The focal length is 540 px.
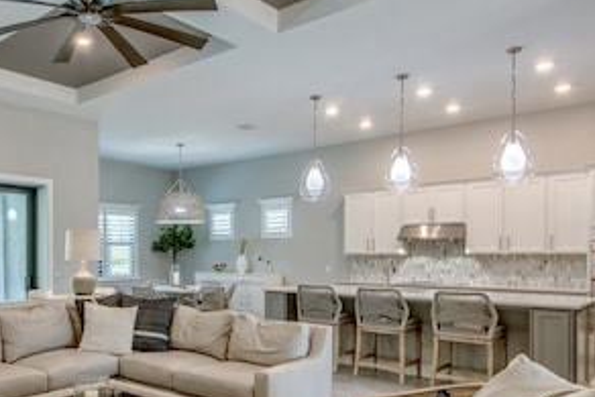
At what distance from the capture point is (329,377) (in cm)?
395

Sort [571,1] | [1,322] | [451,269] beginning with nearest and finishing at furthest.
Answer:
[1,322] → [571,1] → [451,269]

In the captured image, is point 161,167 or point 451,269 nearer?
point 451,269

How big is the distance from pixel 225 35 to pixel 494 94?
140 inches

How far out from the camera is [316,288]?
602cm

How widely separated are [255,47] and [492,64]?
2304 millimetres

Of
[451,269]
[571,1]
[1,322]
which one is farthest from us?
[451,269]

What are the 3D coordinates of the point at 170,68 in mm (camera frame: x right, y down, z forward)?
(-1248, -1226, 5210)

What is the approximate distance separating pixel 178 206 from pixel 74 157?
1599 millimetres

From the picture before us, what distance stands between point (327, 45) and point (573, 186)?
403cm

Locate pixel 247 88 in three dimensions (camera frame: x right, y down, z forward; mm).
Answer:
(-576, -1120, 5854)

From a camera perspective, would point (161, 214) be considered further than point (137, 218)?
No

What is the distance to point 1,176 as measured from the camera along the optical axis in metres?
5.71

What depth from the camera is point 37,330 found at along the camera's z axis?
12.8 feet

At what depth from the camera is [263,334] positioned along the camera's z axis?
389cm

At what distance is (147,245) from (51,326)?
600 cm

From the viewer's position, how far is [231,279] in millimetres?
9466

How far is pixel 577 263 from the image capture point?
7332mm

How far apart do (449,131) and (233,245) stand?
404 centimetres

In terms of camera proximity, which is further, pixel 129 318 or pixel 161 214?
pixel 161 214

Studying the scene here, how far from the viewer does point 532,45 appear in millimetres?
5321

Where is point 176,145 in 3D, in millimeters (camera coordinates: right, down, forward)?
(-1957, -820, 8493)

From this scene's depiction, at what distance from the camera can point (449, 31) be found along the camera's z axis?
188 inches
